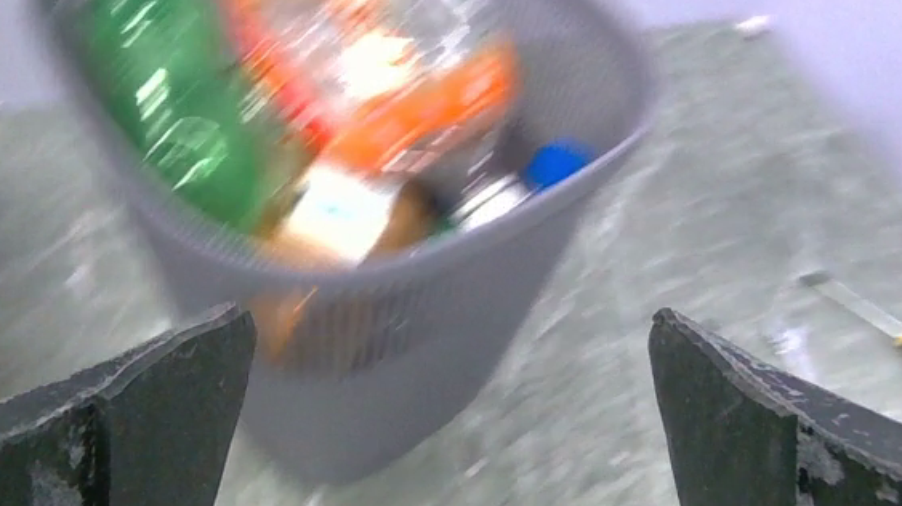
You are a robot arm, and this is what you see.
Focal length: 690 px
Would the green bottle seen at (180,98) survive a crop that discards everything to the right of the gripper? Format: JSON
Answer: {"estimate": "yes"}
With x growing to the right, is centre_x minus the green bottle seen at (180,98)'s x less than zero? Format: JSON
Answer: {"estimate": "no"}
